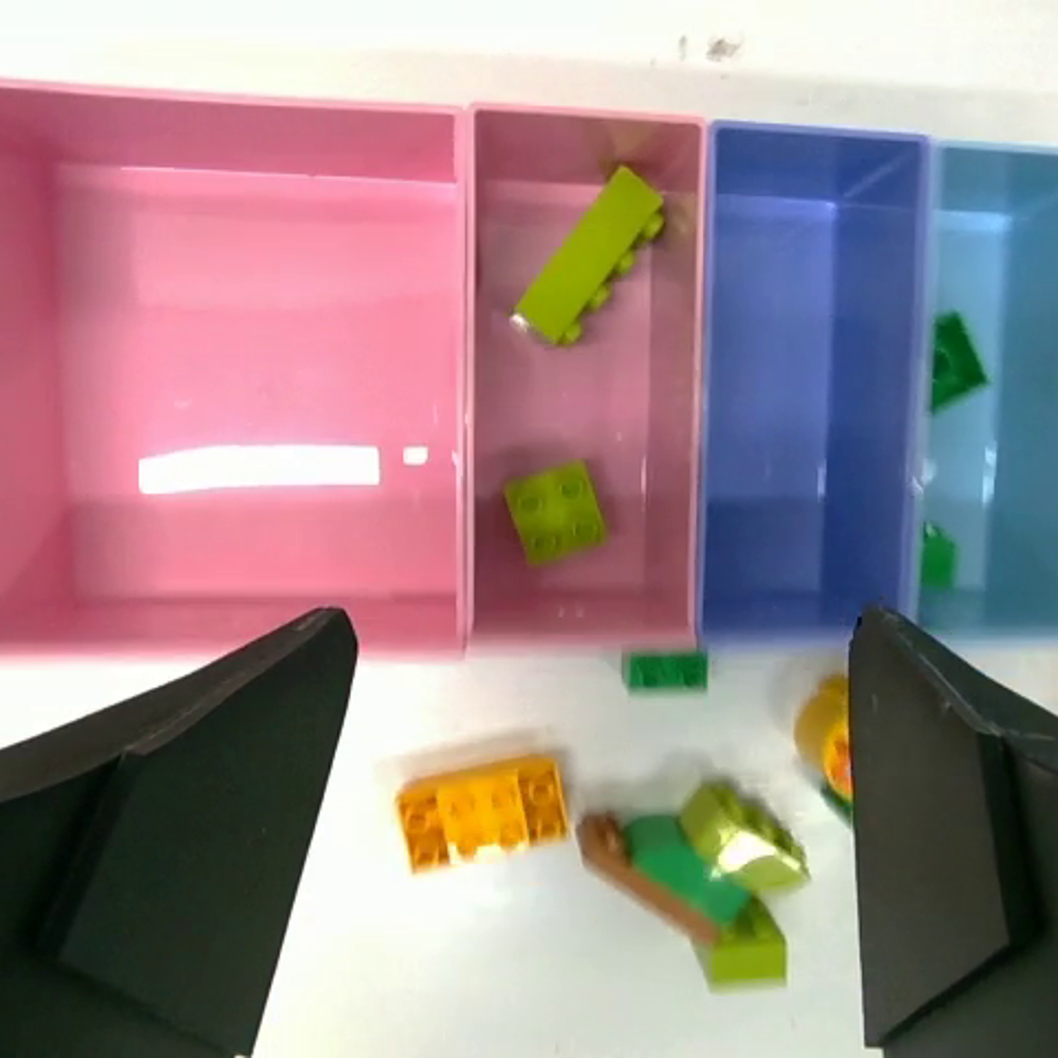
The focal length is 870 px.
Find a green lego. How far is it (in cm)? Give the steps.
Location: (664, 673)
Edges: (622, 670), (708, 670)
Apparent size = 708 - 622 = 86 px
Physical size ≈ 3.4 cm
Depth = focal length × physical size / apparent size = 870 × 3.4 / 86 = 34.4 cm
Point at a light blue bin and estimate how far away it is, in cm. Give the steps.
Location: (1028, 179)
Edges: (1013, 631), (1037, 149)
Apparent size = √((1037 - 1013)² + (631 - 149)²) = 483 px
Physical size ≈ 16.7 cm
Depth = focal length × physical size / apparent size = 870 × 16.7 / 483 = 30.1 cm
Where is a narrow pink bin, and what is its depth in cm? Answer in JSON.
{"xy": [587, 133], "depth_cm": 27.7}
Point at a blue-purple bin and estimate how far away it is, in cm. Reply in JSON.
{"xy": [816, 375], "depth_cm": 35.2}
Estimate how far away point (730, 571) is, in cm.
35.5
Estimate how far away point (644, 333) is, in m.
0.341
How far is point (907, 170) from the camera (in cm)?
28.8
